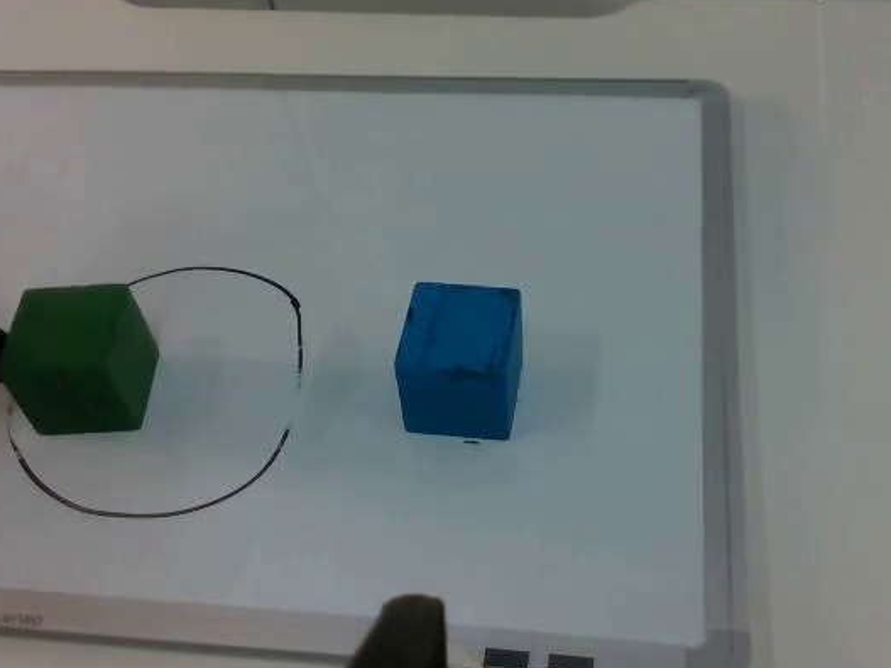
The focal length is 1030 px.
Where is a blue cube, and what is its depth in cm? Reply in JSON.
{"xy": [462, 344], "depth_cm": 43.4}
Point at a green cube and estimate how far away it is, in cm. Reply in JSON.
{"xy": [78, 361], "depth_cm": 44.3}
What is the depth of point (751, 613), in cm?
40.6
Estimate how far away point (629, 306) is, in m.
0.511
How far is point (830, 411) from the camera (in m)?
0.467
